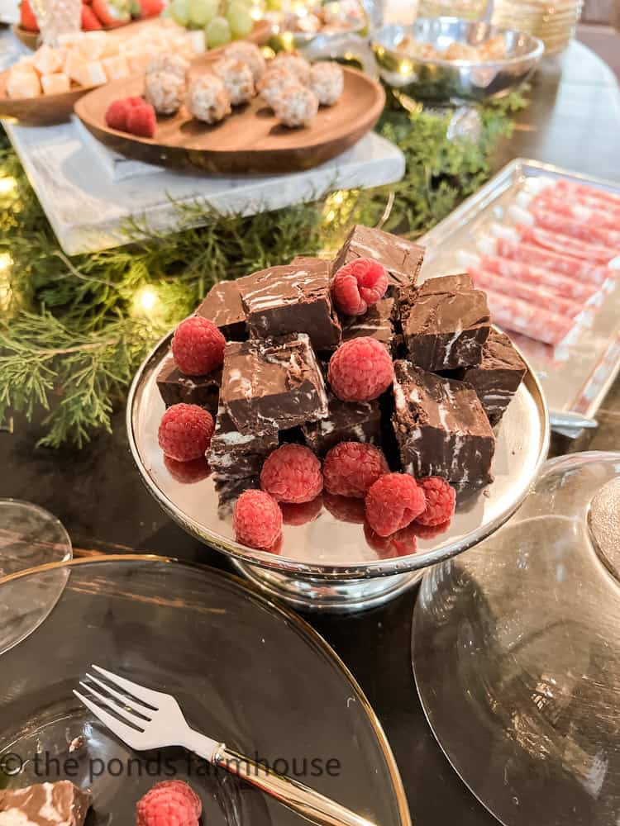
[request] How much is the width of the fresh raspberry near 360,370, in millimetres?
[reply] 22 mm.
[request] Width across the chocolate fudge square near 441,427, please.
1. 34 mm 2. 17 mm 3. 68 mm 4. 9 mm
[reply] 1
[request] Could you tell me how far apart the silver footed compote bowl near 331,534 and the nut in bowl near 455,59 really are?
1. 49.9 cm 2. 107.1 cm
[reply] 1
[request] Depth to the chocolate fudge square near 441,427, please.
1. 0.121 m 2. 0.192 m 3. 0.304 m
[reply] 3
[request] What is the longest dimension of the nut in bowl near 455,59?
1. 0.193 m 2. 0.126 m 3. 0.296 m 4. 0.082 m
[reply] 2
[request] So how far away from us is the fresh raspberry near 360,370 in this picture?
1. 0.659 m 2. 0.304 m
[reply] 2
